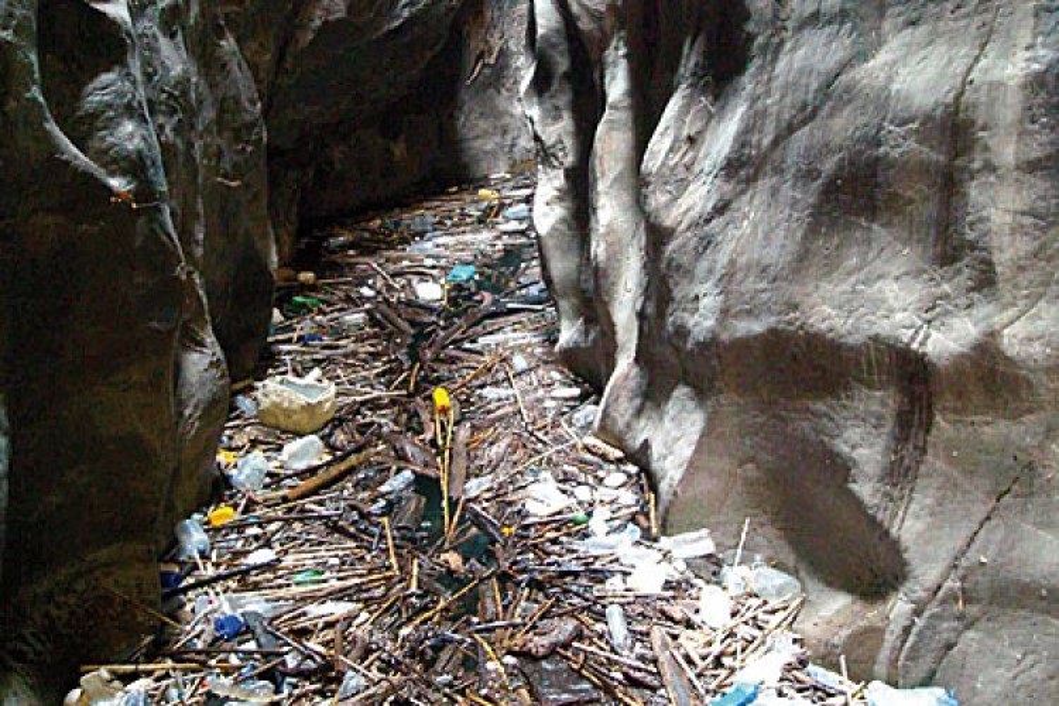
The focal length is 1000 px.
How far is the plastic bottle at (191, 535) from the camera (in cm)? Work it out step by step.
Edge pixels: (196, 515), (196, 560)
Actual span ≈ 15.7 cm
Apparent span = 560 − 515 = 45 px
Distance = focal length × actual span / apparent span = 1000 × 15.7 / 45 = 348.9 cm
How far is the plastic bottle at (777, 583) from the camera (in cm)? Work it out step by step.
Edge pixels: (748, 574), (800, 595)
Actual span ≈ 17.3 cm
Apparent span = √((800 − 748)² + (595 − 574)²) = 56 px
Distance = focal length × actual span / apparent span = 1000 × 17.3 / 56 = 308.9 cm
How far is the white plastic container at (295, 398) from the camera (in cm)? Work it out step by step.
Edge pixels: (256, 401), (336, 401)
Actual span ≈ 35.3 cm
Apparent span = 336 − 256 = 80 px
Distance = focal length × actual span / apparent span = 1000 × 35.3 / 80 = 441.2 cm
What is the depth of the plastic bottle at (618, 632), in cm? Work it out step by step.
Edge pixels: (612, 604), (624, 654)
Actual span ≈ 15.9 cm
Apparent span = √((624 − 612)² + (654 − 604)²) = 51 px
Distance = focal length × actual span / apparent span = 1000 × 15.9 / 51 = 311.8 cm
